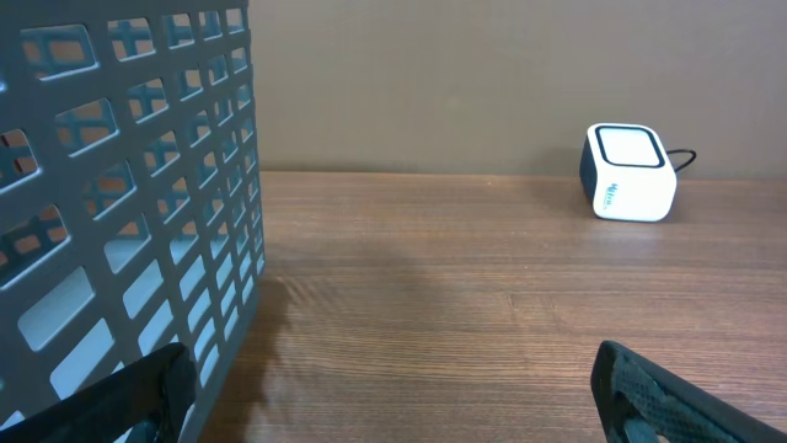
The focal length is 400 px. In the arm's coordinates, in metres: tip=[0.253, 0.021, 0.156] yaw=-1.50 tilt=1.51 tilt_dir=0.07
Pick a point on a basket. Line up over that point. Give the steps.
Basket: at (170, 111)
Where the gripper would land: below the image
Offset right in the image ≈ -0.098 m
Offset up in the image ≈ 0.110 m
Image right, in the arm's axes = (cos(yaw), sin(yaw)) = (cos(-1.50), sin(-1.50)) = (0.071, -0.997)
Image up, in the arm's axes = (-sin(yaw), cos(yaw)) = (0.997, 0.071)
Move = offset right × image right + offset up × image up = -0.098 × (0.071, -0.997) + 0.110 × (0.997, 0.071) = (0.103, 0.106) m
Goal = tip + move = (0.253, 0.021) + (0.103, 0.106) = (0.356, 0.127) m
Length of the move = √(0.103² + 0.106²) = 0.148 m
Lined up before the move (within 0.02 m)? 0.148 ≥ 0.02, so no
